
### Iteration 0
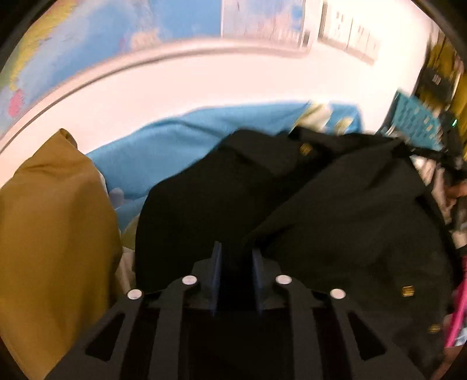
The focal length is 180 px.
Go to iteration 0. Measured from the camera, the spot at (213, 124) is 242 mm away.
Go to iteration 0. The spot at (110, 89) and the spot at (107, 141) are 77 mm apart.

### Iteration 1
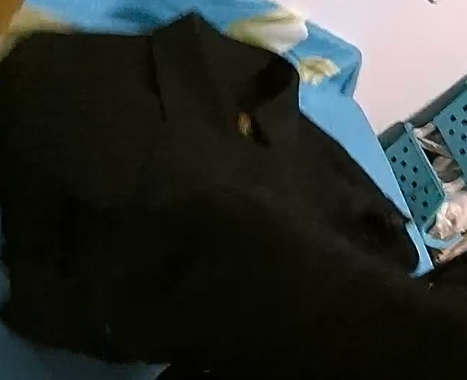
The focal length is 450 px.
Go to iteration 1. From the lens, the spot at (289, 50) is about 604 mm away.
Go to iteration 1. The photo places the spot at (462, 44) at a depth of 754 mm.

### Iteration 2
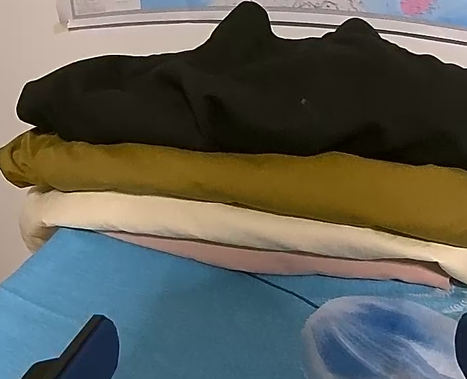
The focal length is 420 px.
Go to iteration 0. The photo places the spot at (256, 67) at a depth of 210 mm.
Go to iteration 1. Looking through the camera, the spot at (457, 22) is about 683 mm away.
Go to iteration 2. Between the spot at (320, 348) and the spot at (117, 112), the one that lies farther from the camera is the spot at (117, 112).
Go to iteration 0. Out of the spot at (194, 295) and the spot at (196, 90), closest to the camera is the spot at (194, 295).
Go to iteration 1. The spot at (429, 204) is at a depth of 949 mm.
